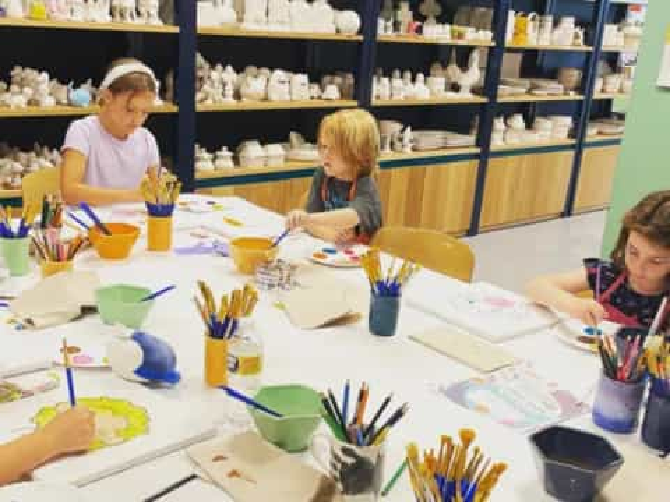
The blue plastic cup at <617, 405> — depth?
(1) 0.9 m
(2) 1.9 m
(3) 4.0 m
2
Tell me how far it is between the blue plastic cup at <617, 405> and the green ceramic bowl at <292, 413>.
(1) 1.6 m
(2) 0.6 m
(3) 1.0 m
2
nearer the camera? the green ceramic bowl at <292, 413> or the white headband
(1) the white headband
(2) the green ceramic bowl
2
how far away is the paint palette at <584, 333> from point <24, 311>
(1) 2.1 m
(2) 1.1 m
2
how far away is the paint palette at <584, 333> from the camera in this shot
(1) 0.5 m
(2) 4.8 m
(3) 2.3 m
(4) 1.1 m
3
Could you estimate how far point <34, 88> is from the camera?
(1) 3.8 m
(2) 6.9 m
1
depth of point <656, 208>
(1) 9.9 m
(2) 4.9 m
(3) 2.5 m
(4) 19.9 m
3
